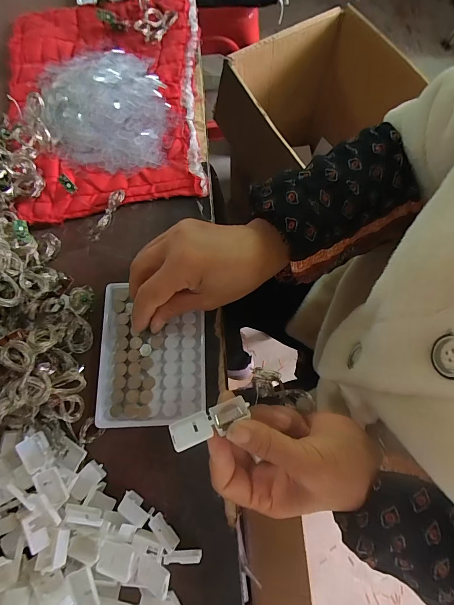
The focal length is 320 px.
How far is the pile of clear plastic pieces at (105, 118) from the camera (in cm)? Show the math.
Endpoints: (41, 111), (171, 111)
Actual span ≈ 14.7 cm
Span in pixels = 171 - 41 = 130 px
Distance from the camera = focal length · actual span / span in pixels = 320 · 14.7 / 130 = 36.2 cm
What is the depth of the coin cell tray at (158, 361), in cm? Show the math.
Endpoints: (126, 282), (126, 427)
Actual span ≈ 13.3 cm
Span in pixels = 427 - 282 = 145 px
Distance from the camera = focal length · actual span / span in pixels = 320 · 13.3 / 145 = 29.4 cm
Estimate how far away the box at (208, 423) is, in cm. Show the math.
Endpoints: (171, 440), (248, 407)
Actual span ≈ 5.9 cm
Span in pixels = √((248 - 171)² + (440 - 407)²) = 84 px
Distance from the camera = focal length · actual span / span in pixels = 320 · 5.9 / 84 = 22.5 cm
